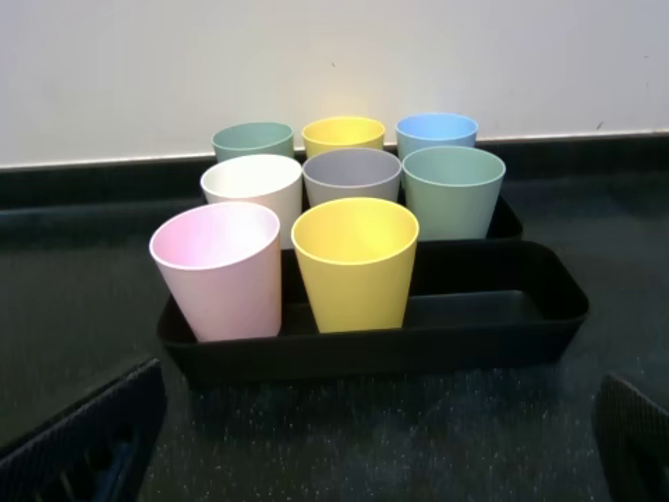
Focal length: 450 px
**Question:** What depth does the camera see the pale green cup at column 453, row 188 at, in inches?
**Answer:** Around 12.2 in.

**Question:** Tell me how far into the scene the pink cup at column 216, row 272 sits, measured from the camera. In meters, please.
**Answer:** Depth: 0.247 m.

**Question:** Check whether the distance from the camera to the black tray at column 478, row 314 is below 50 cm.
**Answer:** Yes.

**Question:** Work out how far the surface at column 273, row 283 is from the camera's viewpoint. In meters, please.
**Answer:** It's roughly 0.280 m from the lens.

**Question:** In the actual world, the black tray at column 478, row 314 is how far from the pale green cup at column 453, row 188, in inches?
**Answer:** Roughly 3.7 in.

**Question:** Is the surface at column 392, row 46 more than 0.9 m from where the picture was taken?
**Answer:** No.

